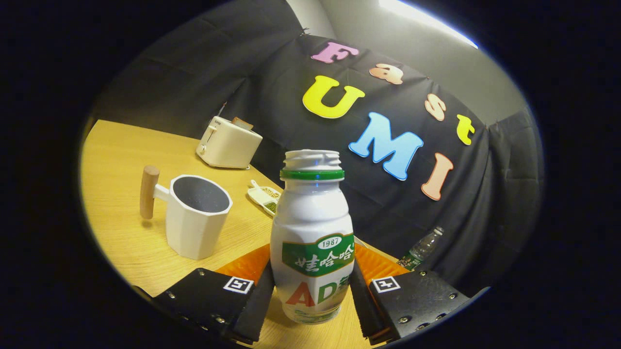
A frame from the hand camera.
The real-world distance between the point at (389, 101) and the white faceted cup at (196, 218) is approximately 101.8cm.
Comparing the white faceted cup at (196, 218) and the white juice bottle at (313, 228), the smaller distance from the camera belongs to the white juice bottle.
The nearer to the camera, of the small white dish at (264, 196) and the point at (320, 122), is the small white dish at (264, 196).
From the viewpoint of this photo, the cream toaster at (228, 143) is 51.8cm away.
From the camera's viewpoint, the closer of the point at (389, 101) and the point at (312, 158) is the point at (312, 158).
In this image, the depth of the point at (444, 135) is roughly 66.6cm.
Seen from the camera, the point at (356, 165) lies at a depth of 77.4cm.
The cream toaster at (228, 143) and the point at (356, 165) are 59.4cm apart.
